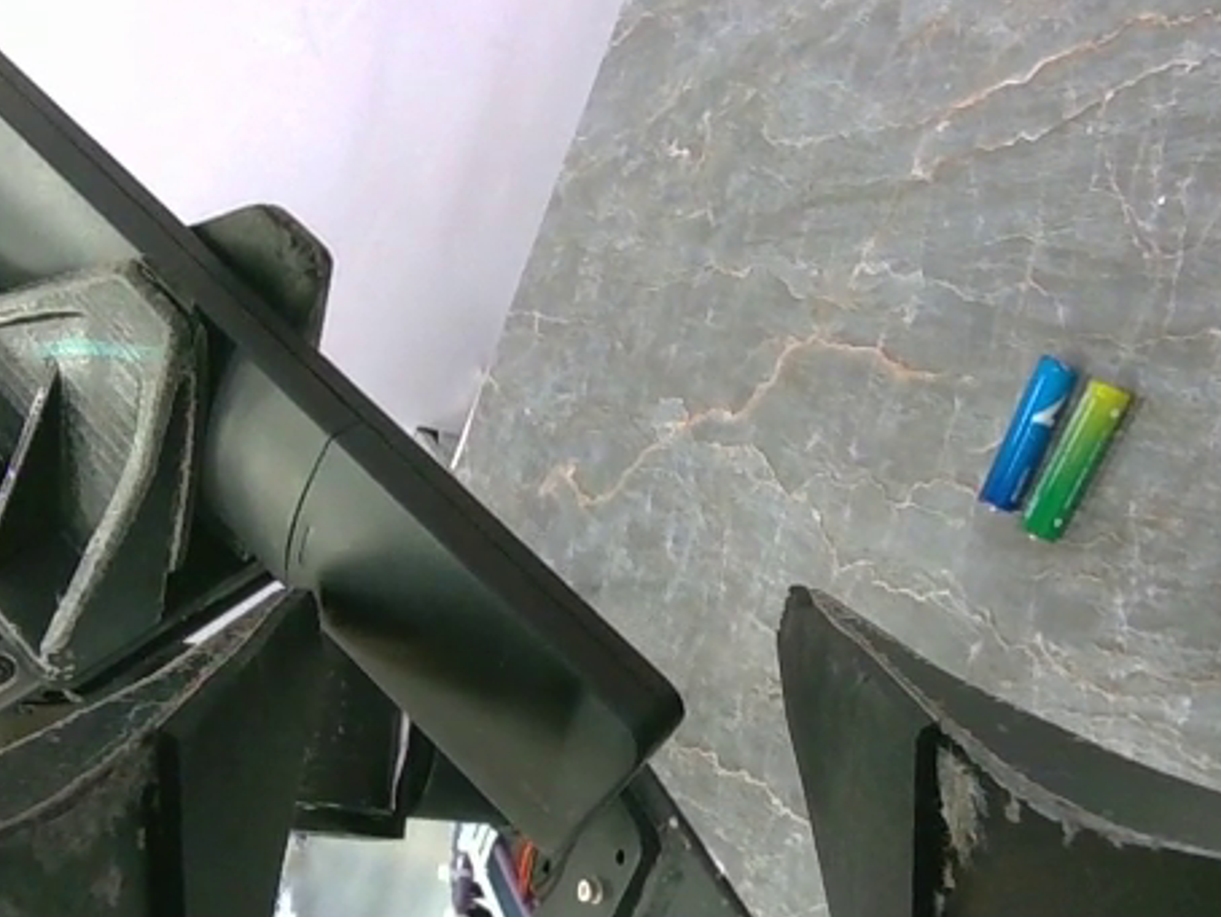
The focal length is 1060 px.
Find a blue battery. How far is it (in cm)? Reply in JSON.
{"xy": [1044, 396], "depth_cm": 28.1}
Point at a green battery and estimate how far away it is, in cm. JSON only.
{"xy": [1098, 410], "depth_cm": 26.6}
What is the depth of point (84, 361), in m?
0.147
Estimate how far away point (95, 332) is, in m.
0.140
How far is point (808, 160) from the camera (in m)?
0.412
